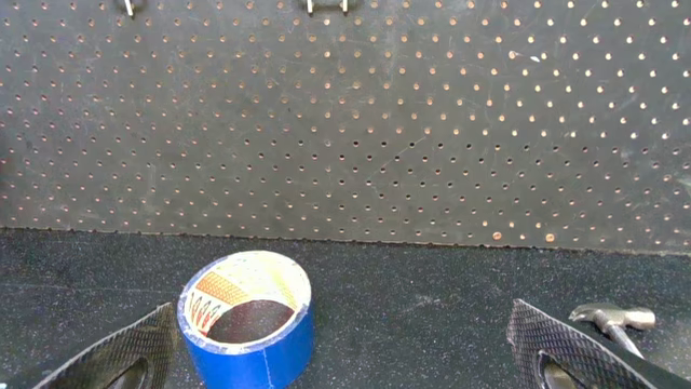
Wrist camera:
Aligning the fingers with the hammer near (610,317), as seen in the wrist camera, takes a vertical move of one hundred thirty-two millimetres down.
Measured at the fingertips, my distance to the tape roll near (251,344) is one hundred thirty-five millimetres.
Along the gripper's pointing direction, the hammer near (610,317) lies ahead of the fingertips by one hundred twenty-two millimetres.
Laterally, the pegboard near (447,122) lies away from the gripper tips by eighty-eight millimetres right.
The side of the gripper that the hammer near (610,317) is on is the right.
